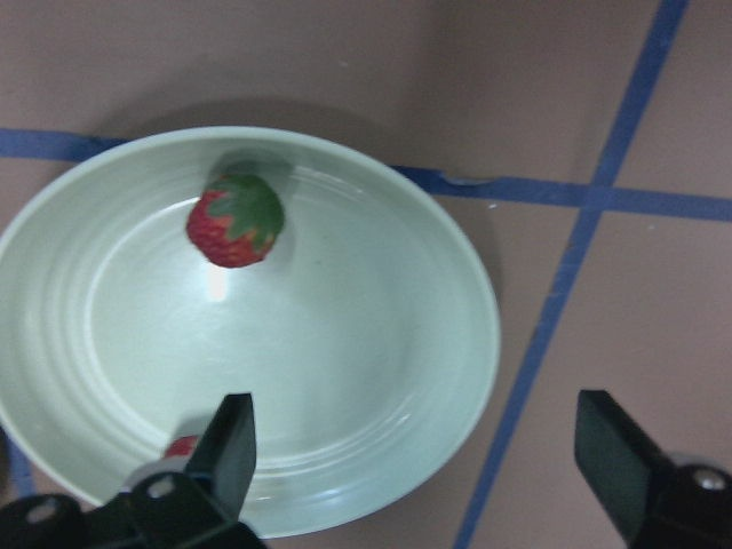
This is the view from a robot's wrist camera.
### If you had to nudge the strawberry at [235, 223] out of the gripper's reach, which direction, right or left, in the camera frame would you nudge it?
a. left
b. right
a. left

### To get the strawberry at [235, 223] more centred, should the arm rotate the camera a bit right?
a. yes
b. no
b. no

